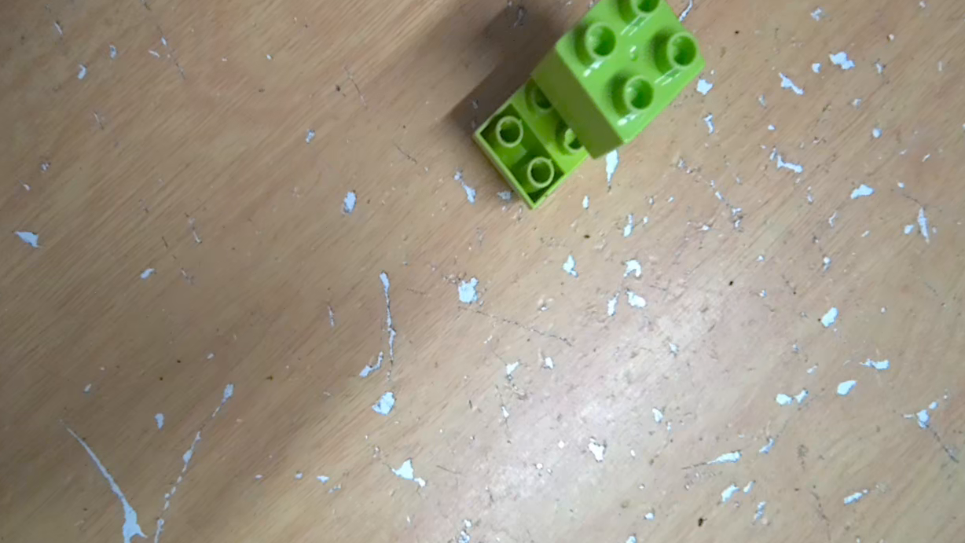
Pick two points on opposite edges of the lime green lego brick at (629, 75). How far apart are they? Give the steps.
True size ~ 3.0 cm
Edge pixels: (579, 23), (662, 108)
Apparent size = sqrt((662 - 579)**2 + (108 - 23)**2) = 119 px
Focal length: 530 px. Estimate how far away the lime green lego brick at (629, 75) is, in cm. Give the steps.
Depth = focal length * true size / apparent size = 530 * 3.0 / 119 = 13.4 cm
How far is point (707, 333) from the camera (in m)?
0.21
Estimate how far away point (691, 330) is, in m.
0.21
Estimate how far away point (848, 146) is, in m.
0.22
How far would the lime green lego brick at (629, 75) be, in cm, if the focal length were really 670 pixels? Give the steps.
Depth = focal length * true size / apparent size = 670 * 3.0 / 119 = 16.9 cm
